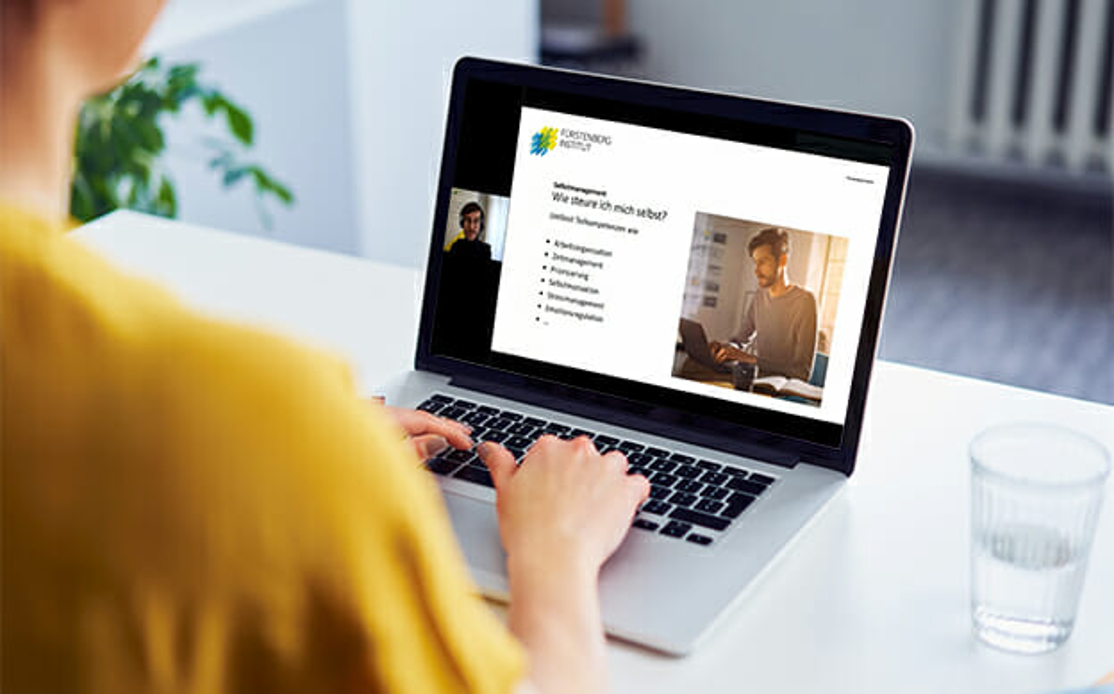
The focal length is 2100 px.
The laptop at (622,298) sits five feet from the camera.
Of the two, the glass of water at (1032,532) and the laptop screen, the one nearest the camera is the glass of water.
The distance between the lens and the laptop keyboard is four feet.
When the point at (875,275) and the point at (282,259) are compared by distance to the camera, the closer is the point at (875,275).
